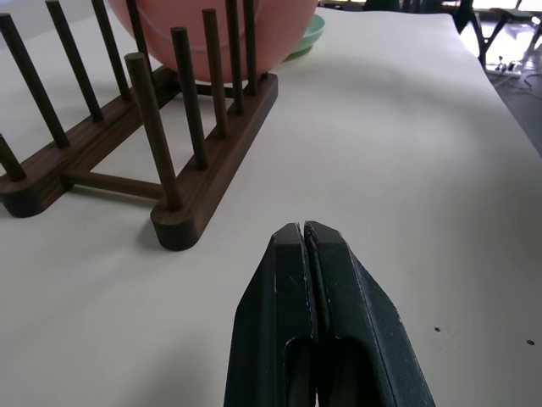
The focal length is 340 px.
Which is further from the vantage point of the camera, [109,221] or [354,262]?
[109,221]

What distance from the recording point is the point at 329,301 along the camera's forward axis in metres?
0.064

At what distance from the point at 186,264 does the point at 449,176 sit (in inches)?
7.53

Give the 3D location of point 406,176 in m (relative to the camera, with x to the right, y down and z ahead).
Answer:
(0.097, -0.020, 0.238)

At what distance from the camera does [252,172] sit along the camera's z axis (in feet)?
0.797

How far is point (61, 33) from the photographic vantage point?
225 mm

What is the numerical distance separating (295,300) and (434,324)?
0.119m

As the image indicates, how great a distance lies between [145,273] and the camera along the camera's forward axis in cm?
17.6

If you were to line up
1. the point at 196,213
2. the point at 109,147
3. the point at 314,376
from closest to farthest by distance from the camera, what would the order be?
the point at 314,376
the point at 196,213
the point at 109,147

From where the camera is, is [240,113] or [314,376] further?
[240,113]

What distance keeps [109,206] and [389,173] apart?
193mm

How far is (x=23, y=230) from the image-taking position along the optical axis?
0.667ft

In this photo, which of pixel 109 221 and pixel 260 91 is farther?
pixel 260 91

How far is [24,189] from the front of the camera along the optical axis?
203mm

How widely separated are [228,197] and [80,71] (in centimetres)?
14.6

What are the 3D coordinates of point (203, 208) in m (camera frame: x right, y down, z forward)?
(-0.039, 0.002, 0.196)

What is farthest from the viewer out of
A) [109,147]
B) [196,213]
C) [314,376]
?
[109,147]

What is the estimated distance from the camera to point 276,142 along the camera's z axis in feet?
0.894

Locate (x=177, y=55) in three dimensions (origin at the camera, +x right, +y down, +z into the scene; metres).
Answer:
(-0.049, -0.078, 0.175)

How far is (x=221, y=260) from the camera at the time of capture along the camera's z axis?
0.182m

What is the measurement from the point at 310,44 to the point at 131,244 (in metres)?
0.361

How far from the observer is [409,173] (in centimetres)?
24.1

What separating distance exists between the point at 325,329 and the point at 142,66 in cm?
13.5
